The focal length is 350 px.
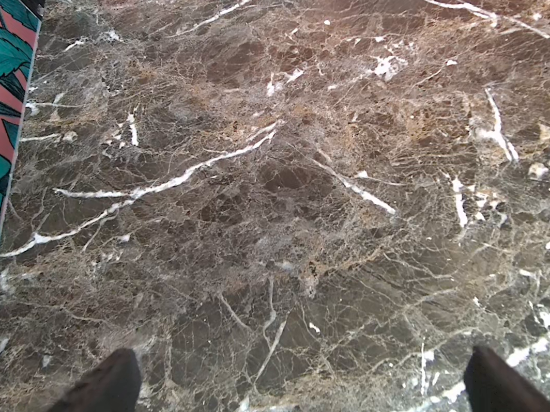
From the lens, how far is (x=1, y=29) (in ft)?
1.497

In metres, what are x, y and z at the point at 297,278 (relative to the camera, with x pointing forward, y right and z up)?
(0.289, 0.019, -0.053)

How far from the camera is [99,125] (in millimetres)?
379

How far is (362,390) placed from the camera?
0.843 ft

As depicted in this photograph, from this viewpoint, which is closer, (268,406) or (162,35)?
(268,406)

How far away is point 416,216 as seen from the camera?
11.16 inches

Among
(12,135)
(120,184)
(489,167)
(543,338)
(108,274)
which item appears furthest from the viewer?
(12,135)

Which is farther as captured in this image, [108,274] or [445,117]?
[108,274]

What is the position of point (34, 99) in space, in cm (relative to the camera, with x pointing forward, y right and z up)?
(41.0, -27.3, 11.6)

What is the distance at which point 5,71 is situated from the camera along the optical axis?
0.454 meters

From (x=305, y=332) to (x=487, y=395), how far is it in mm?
197

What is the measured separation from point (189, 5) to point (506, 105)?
0.363m

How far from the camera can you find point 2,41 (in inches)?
17.95

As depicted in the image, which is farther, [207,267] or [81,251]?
[81,251]

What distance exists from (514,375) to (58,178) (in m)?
0.401

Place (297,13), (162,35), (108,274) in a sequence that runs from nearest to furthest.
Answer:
(108,274) → (297,13) → (162,35)

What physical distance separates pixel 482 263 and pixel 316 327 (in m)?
0.136

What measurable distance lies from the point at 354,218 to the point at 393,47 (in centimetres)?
17.6

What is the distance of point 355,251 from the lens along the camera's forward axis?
286 mm

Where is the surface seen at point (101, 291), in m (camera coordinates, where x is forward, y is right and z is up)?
(0.321, -0.148, -0.067)

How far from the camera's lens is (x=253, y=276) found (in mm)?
297

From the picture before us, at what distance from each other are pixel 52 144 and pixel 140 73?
11.6 cm

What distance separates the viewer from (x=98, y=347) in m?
0.306
